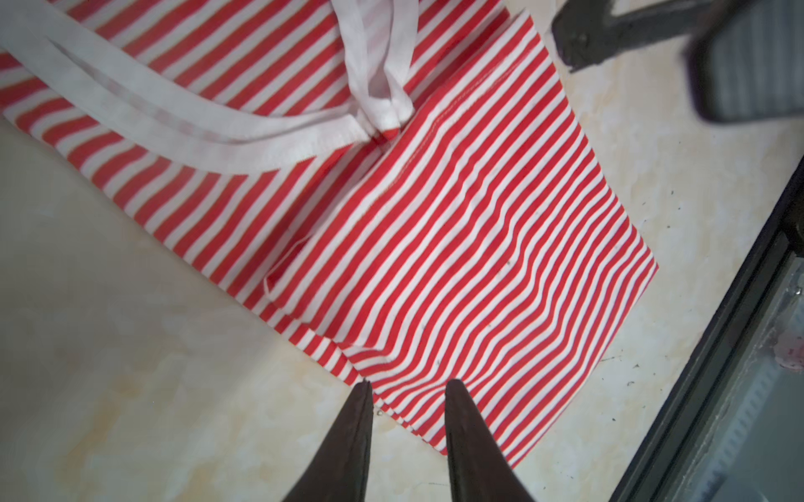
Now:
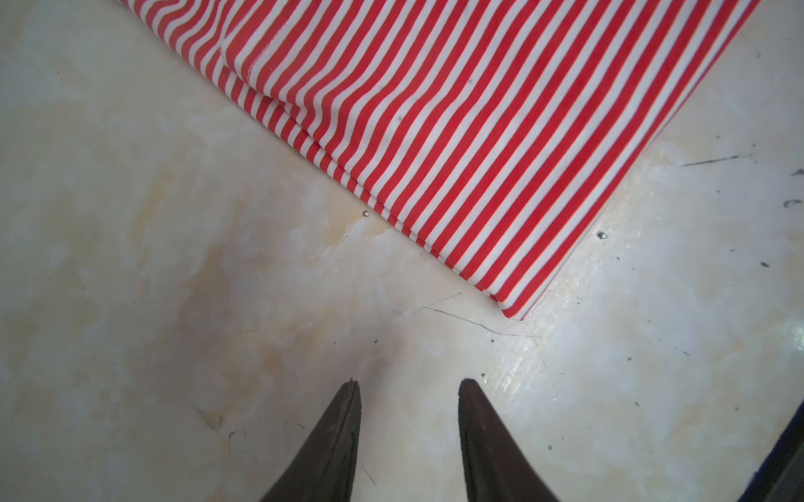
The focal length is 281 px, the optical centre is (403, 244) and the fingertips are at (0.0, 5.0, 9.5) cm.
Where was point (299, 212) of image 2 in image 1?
[312, 420]
